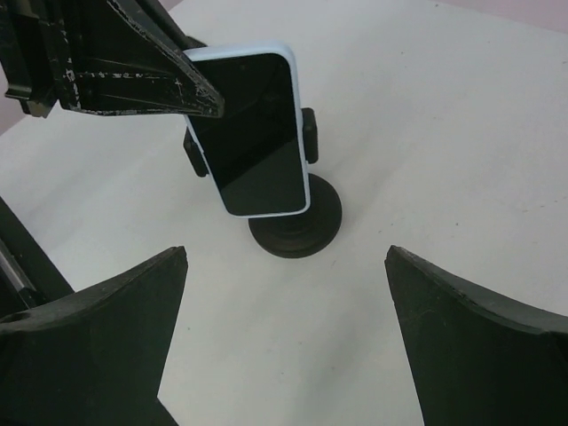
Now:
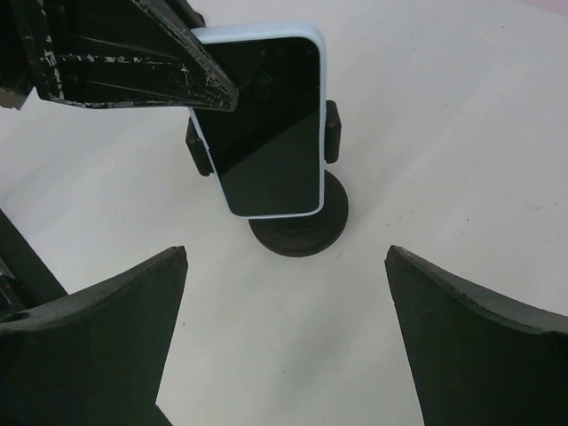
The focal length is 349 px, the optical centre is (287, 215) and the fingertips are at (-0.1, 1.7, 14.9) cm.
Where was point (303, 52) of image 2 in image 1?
[277, 66]
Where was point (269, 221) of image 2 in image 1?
[264, 221]
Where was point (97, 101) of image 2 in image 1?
[107, 110]
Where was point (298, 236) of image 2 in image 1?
[294, 238]
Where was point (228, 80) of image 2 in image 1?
[215, 91]
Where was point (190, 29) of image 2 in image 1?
[182, 50]
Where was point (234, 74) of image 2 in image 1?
[222, 86]
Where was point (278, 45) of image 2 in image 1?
[255, 61]
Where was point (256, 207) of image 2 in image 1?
[249, 206]
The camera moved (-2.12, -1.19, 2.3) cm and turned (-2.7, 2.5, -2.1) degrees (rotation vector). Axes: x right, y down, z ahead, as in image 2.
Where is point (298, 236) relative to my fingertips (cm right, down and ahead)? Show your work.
Match in image 1: (294, 238)
Lens distortion: small
Without the rotation = (294, 238) rotated by (2.7, -2.5, 2.1) degrees = (278, 221)
Disparity in x = 278 - 298 = -20 px
Pixels from centre = 278 - 287 = -9 px
Depth = (focal length * move right - pixels from centre * move ahead) / disparity = (349 * (-2.12) - (-9) * 2.3) / (-20) = (-739.88 - (-20.7)) / (-20) = -719.18 / (-20) = 36.0 cm
Right of the camera = (x - centre x) * depth / focal length = (298 - 287) * 36.0 / 349 = 1.1 cm
Down from the camera = (y - centre y) * depth / focal length = (236 - 215) * 36.0 / 349 = 2.2 cm
From the fingertips = (right, down, depth) - fingertips = (1.1, 2.2, 36.0) - (-0.1, 1.7, 14.9) = (1.2, 0.5, 21.1) cm
Between the fingers? no
